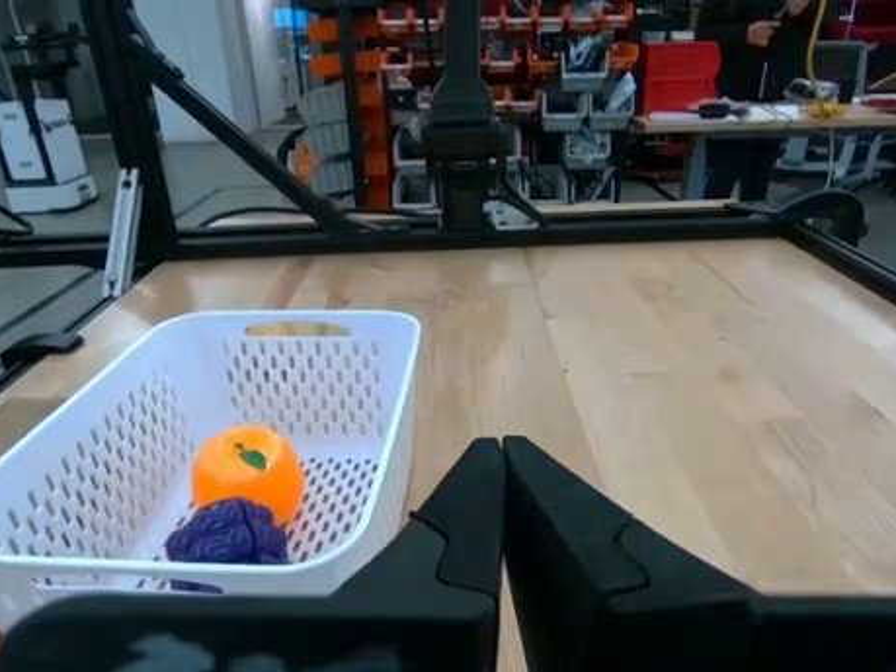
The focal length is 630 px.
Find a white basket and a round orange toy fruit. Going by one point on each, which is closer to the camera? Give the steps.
White basket: at (49, 534), depth ~ 25.2 cm
Round orange toy fruit: at (244, 467), depth ~ 28.9 cm
Compare the depths: 25.2 < 28.9
Answer: white basket
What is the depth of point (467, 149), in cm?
67.6
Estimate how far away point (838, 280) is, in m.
0.59
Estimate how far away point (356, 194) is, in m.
2.50
